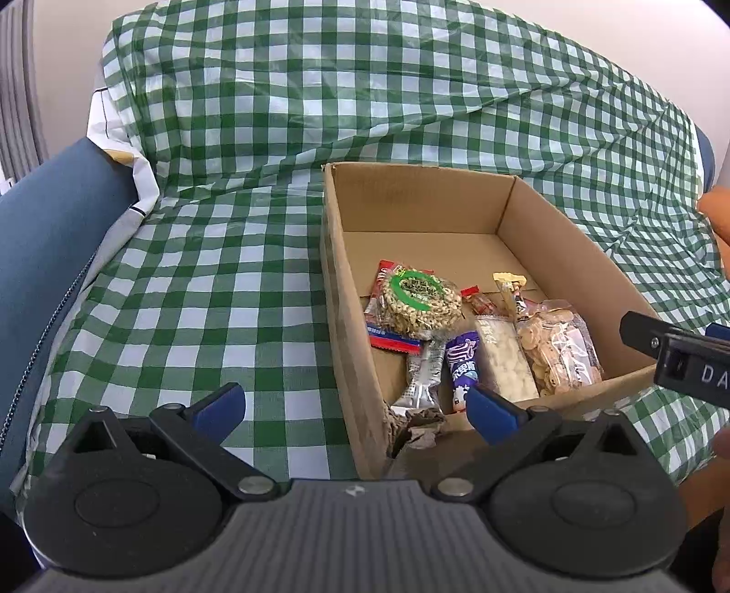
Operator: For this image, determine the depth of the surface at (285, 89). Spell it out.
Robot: fifty centimetres
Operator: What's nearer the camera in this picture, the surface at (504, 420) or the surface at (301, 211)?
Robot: the surface at (504, 420)
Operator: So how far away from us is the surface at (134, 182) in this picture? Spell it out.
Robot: forty-eight centimetres
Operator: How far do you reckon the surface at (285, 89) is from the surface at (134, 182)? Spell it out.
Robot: thirty-two centimetres
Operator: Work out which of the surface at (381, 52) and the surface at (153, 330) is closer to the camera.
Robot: the surface at (153, 330)
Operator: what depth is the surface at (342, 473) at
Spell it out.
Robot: twenty-five centimetres
